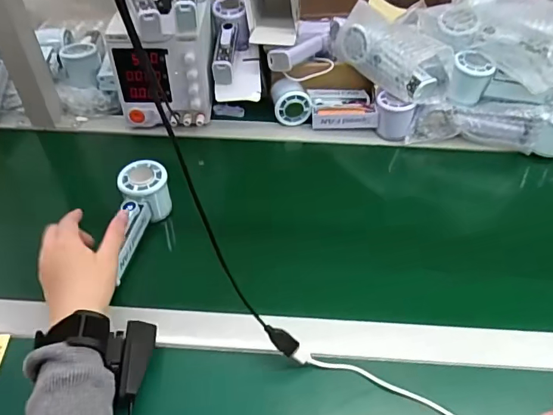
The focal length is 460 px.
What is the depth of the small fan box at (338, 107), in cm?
71.3
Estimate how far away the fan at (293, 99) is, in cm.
71.3
